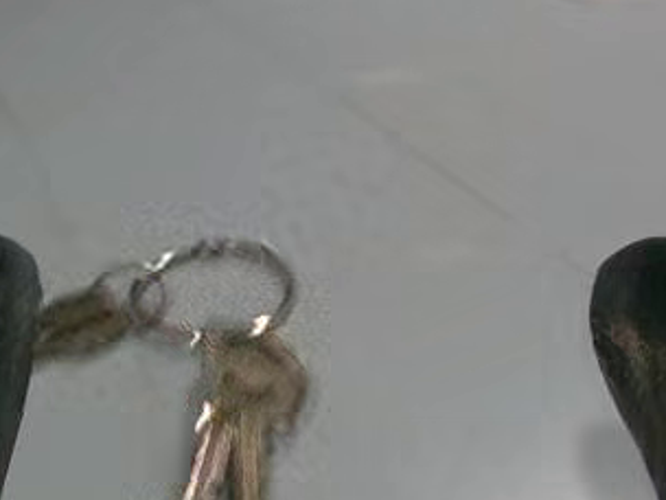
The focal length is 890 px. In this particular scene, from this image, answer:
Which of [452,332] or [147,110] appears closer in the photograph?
[452,332]

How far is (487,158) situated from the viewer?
0.26m

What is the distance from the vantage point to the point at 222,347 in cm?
19.6

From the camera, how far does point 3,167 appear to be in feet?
0.89

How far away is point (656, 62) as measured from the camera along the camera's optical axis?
321mm

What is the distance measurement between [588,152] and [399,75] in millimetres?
83

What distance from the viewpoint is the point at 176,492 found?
6.54 inches

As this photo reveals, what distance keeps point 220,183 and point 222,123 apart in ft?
0.14

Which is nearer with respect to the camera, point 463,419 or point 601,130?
point 463,419

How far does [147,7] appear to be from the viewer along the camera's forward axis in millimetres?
403

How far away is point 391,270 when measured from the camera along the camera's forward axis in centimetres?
21.8

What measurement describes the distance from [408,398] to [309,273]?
0.05m

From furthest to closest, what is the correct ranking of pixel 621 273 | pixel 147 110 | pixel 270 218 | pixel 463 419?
pixel 147 110 > pixel 270 218 > pixel 463 419 > pixel 621 273

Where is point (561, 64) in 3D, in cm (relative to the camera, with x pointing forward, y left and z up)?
(32.4, -8.1, 6.6)

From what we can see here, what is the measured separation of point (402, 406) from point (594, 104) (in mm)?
156

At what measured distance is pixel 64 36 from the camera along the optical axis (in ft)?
1.23

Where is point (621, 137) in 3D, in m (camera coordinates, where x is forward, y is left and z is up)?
(0.272, -0.085, 0.034)
